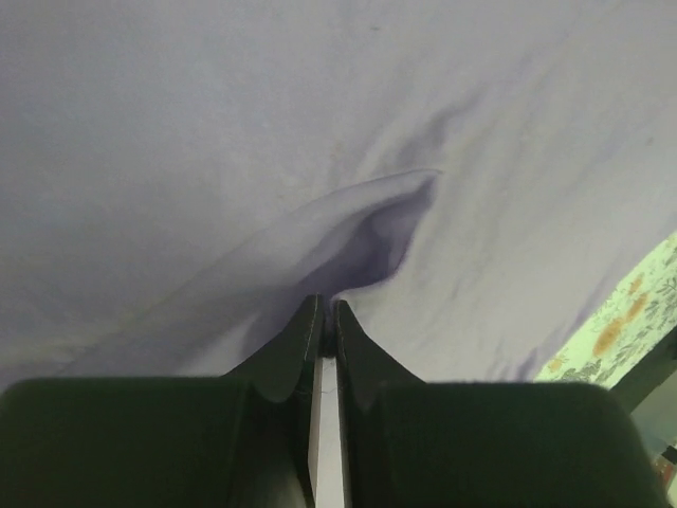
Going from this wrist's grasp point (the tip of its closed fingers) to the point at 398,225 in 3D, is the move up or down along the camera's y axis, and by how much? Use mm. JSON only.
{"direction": "up", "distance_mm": 32}

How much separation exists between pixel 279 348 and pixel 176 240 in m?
0.06

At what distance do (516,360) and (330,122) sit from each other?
9.21 inches

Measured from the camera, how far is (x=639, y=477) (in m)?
0.03

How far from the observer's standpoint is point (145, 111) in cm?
11.3

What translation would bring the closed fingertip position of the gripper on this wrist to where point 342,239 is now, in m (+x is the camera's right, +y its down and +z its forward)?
(0.006, -0.025, 0.018)

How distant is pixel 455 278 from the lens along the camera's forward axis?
8.53 inches

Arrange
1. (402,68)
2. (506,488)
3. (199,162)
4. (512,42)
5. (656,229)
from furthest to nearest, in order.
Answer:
(656,229), (512,42), (402,68), (199,162), (506,488)

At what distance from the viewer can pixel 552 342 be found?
308 mm

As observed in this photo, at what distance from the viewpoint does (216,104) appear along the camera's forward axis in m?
0.12

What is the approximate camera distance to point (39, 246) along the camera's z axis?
0.373 ft

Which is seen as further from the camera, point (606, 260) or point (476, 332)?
point (606, 260)

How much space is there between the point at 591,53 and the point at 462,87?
8.4cm

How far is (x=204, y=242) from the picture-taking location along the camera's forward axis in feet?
0.45

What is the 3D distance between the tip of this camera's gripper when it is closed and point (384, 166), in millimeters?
60

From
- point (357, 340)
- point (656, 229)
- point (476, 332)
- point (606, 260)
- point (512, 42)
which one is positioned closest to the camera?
point (357, 340)

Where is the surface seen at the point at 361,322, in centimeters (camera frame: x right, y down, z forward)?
(1.4, 3.0, 19.4)

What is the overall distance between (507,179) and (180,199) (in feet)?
0.51

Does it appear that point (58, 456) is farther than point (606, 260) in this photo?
No

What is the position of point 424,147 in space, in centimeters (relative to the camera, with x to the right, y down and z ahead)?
(3.9, -4.5, 16.9)

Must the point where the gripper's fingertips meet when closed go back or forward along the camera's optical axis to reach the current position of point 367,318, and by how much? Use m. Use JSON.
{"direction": "forward", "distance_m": 0.045}

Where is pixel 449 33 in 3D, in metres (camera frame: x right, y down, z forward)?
(0.044, -0.083, 0.152)

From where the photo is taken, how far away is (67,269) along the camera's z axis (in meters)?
0.12

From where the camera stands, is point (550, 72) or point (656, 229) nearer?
point (550, 72)

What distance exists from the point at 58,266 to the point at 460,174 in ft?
0.52

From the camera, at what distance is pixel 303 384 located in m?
0.08
